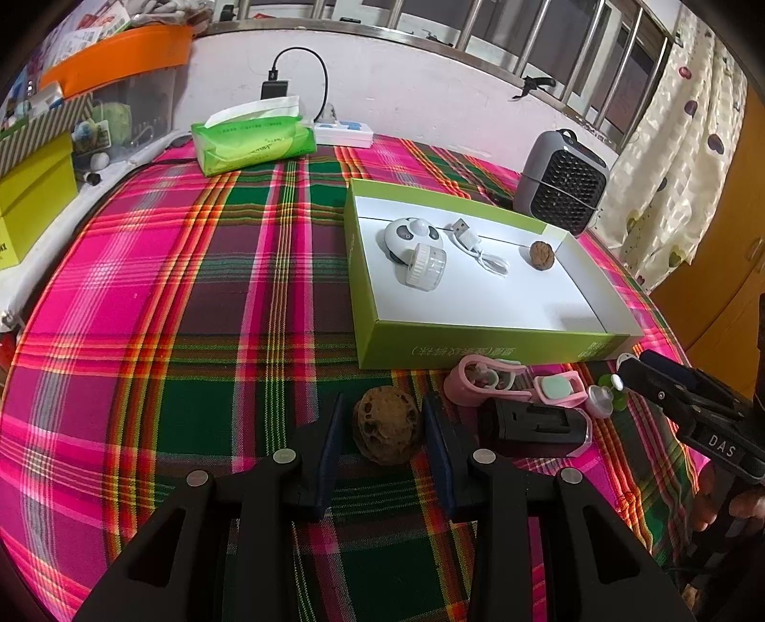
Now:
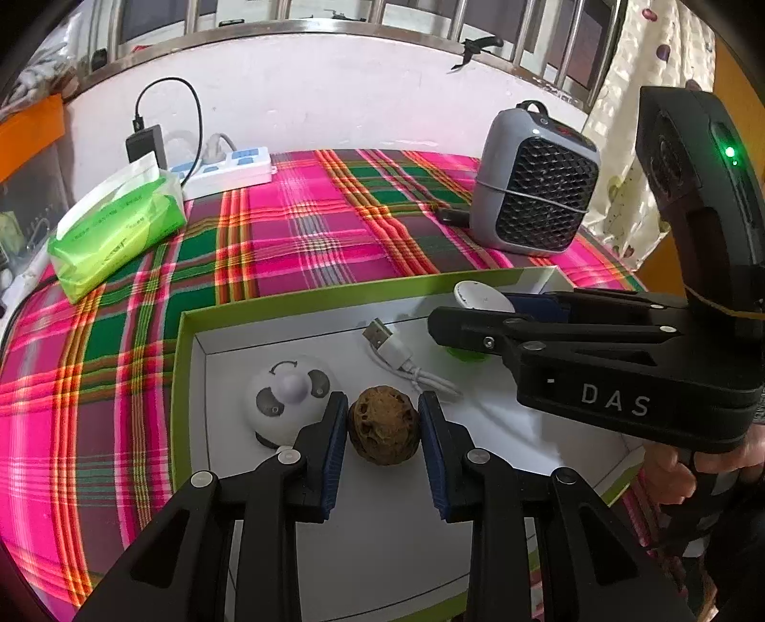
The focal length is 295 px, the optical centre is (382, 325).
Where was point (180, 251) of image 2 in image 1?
[309, 167]
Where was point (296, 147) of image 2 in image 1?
[383, 132]
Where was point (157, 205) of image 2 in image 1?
[298, 132]
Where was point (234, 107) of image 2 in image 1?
[340, 88]
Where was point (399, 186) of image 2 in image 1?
[463, 175]
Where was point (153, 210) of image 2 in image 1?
[292, 135]
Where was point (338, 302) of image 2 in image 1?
[441, 204]
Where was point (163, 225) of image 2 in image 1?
[302, 145]
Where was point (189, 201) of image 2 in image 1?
hidden
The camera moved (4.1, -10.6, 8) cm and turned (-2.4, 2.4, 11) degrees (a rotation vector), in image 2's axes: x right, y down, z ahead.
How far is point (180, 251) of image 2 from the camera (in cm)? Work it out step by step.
Match in image 1: (309, 167)
Lens distortion: too large to triangulate
Depth by eye ≈ 19.5 cm
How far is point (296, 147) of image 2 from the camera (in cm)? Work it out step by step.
Match in image 1: (383, 132)
Lens distortion: too large to triangulate
Depth by eye ≈ 38.6 cm
